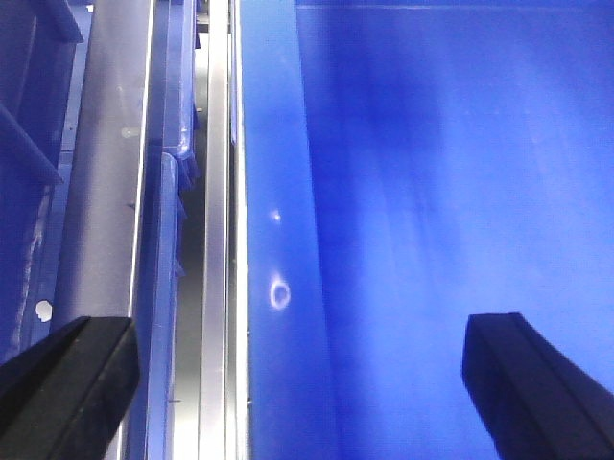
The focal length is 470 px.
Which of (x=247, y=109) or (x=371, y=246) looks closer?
(x=247, y=109)

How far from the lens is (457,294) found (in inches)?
10.20

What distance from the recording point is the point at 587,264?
273 mm

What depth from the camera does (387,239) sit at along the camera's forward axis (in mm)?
269

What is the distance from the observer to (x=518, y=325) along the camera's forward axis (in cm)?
9.9

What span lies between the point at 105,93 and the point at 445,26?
8.97 inches

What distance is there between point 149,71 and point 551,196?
247 mm

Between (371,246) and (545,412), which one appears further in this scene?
(371,246)

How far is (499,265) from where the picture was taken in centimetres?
26.8

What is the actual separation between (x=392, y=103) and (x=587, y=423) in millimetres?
252

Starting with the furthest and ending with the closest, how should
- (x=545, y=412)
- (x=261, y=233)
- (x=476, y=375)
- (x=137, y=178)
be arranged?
1. (x=137, y=178)
2. (x=261, y=233)
3. (x=476, y=375)
4. (x=545, y=412)

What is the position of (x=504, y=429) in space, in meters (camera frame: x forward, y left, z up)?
(0.088, -0.038, -0.041)

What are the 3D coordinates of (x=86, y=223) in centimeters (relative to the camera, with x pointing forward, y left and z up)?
(23.0, 10.2, -0.7)

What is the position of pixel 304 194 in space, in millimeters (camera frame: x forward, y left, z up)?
(144, -2, 5)

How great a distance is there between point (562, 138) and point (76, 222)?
0.287m

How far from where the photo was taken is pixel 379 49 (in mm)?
319

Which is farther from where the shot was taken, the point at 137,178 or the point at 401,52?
the point at 401,52

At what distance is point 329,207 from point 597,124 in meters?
0.185

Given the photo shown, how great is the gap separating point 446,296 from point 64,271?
193mm

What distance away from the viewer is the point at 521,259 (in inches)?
10.67

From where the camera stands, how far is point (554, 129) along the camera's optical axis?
0.304 meters

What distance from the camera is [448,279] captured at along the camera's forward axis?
26.1cm

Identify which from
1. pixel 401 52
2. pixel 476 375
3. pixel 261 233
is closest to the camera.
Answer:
pixel 476 375
